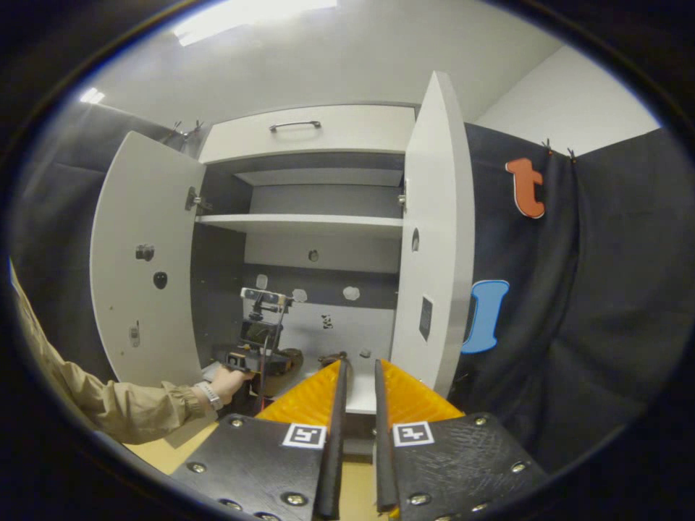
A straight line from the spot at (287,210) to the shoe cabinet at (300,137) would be 33 centimeters long.
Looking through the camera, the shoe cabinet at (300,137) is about 42 centimeters away.
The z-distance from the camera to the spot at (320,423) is 7 centimeters.
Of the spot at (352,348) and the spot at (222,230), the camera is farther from the spot at (352,348).
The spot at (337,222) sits 44 centimeters from the camera.
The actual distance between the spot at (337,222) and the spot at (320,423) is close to 40 centimeters.
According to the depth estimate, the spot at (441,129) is 16 centimeters from the camera.
